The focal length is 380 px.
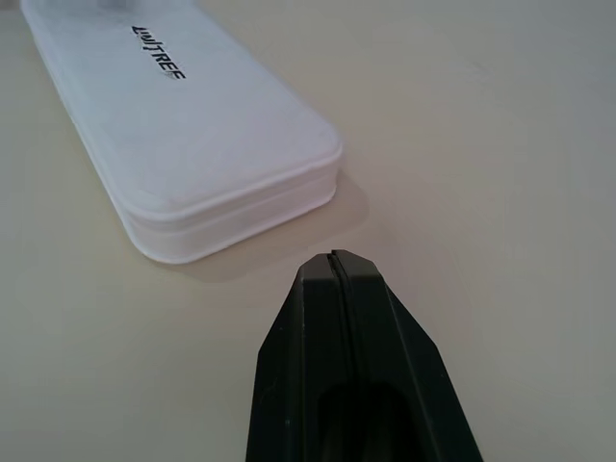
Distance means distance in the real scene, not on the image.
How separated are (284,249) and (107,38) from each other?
0.125 metres

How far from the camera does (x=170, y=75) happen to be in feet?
0.514

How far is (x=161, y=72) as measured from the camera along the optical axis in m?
0.157

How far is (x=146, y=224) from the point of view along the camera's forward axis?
11.6 cm

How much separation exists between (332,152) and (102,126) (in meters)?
0.082

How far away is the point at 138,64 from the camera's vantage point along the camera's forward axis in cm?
15.9

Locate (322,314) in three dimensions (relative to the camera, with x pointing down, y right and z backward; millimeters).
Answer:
(14, 3, -65)

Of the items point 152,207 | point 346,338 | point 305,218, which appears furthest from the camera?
point 305,218

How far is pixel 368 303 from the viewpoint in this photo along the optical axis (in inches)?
2.65

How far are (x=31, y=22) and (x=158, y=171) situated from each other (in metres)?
0.122

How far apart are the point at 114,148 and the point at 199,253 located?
0.045 metres

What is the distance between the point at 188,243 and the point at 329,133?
2.59 inches

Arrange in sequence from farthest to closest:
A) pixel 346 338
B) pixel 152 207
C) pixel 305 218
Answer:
pixel 305 218
pixel 152 207
pixel 346 338

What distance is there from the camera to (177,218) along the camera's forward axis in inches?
4.50

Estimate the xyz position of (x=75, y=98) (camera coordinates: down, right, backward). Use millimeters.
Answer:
(-50, -87, -143)

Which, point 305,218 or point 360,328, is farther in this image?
point 305,218

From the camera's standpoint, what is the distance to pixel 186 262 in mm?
134

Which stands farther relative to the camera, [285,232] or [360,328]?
[285,232]

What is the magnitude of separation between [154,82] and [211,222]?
2.79 inches

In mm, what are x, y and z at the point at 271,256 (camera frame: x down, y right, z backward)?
(10, -12, -144)

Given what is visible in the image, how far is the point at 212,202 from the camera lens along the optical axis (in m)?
0.118

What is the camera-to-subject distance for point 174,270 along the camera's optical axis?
13.6 centimetres
